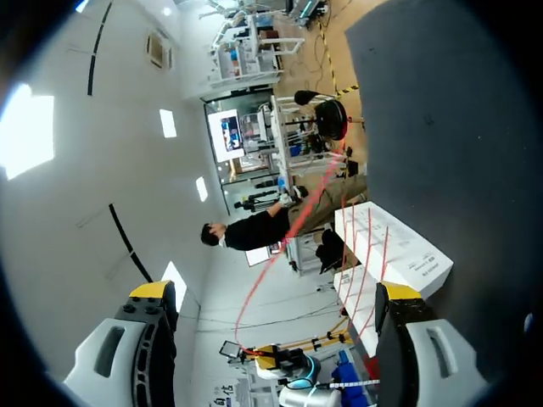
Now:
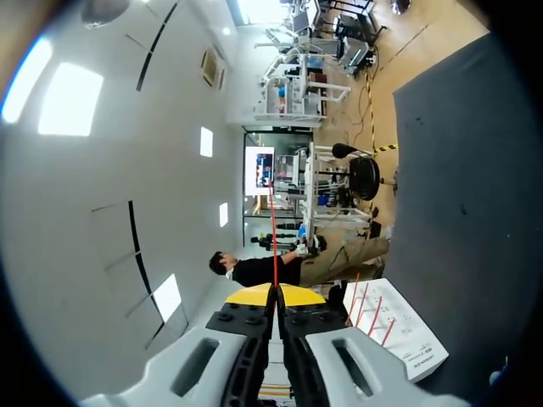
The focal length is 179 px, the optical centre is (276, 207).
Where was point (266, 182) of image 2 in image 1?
[236, 145]
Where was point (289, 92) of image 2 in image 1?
[241, 54]
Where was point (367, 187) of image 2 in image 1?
[336, 128]
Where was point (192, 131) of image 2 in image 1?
[151, 117]
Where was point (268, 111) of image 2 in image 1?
[223, 77]
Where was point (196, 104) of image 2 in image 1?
[149, 90]
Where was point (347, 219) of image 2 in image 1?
[322, 162]
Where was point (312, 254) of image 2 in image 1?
[296, 202]
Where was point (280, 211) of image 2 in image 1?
[256, 171]
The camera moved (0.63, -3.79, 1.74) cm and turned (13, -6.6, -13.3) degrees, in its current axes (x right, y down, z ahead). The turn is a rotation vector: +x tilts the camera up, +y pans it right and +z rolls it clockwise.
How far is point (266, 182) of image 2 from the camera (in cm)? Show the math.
Same point in image 1: (236, 145)
Lens distortion: small
With the camera's turn undone = (236, 145) rotated by (-13, 6.6, 13.3) degrees = (268, 184)
Disparity in x = 268 - 266 = 2 px, too small to triangulate
Estimated depth: about 220.9 cm
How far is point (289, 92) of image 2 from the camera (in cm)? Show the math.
Same point in image 1: (241, 54)
Lens distortion: too large to triangulate
Estimated depth: about 375.4 cm
